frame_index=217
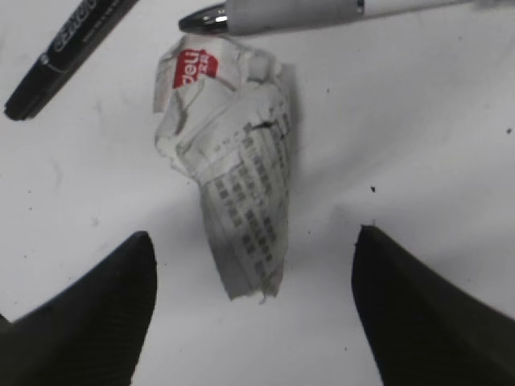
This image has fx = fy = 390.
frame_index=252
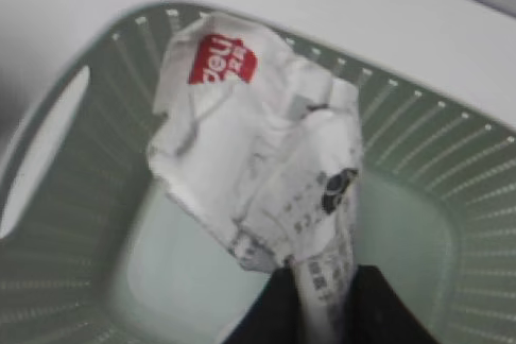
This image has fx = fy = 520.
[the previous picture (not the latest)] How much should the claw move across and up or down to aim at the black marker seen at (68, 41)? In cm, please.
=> Go 5.7 cm left and 6.1 cm up.
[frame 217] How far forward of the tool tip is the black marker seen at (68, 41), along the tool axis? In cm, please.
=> Roughly 3.2 cm ahead of the tips.
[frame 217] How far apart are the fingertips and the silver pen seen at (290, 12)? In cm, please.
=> roughly 7.5 cm
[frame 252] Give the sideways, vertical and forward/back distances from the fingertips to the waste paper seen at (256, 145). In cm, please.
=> You'd move 1.4 cm left, 4.0 cm up and 0.0 cm forward.
